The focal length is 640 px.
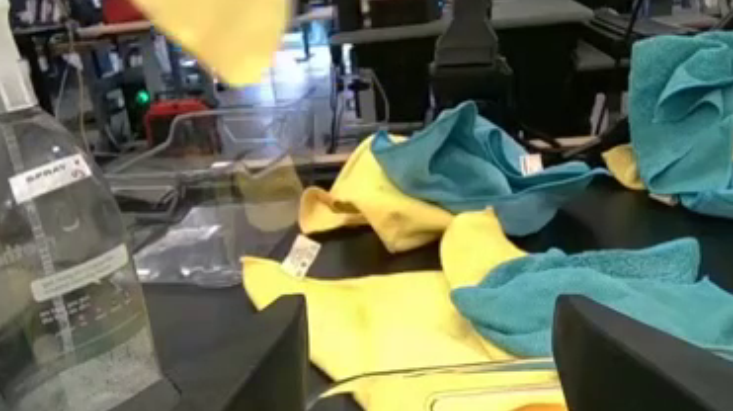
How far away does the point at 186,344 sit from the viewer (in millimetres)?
468

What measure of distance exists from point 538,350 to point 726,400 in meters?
0.325

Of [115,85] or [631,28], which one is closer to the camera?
[631,28]

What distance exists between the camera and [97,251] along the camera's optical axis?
0.320 meters

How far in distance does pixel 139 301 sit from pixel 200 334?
0.134 meters

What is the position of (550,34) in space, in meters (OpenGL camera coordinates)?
(0.316, 0.293, -1.102)

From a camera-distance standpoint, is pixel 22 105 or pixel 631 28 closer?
pixel 22 105

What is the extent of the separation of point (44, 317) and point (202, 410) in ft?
0.911

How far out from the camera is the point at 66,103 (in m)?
4.674

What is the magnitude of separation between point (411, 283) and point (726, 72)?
1.290 ft

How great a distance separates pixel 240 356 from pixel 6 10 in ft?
0.903

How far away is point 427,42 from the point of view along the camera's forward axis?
1.105m

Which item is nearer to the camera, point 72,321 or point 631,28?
point 72,321

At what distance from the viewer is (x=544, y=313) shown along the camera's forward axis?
1.307 ft

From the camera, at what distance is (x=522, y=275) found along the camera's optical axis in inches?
16.74

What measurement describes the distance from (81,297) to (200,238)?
0.996 feet

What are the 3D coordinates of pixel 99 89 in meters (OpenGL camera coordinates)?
(-1.968, 0.850, -4.769)

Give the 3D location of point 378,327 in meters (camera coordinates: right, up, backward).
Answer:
(0.008, -0.083, -0.435)

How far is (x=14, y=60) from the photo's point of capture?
29.7 cm

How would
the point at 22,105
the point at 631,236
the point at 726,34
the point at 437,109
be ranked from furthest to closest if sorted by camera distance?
the point at 437,109 > the point at 726,34 > the point at 631,236 > the point at 22,105

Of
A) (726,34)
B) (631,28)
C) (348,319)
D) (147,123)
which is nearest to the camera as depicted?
(348,319)

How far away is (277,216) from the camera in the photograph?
0.638 metres

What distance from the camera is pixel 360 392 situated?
1.225 feet
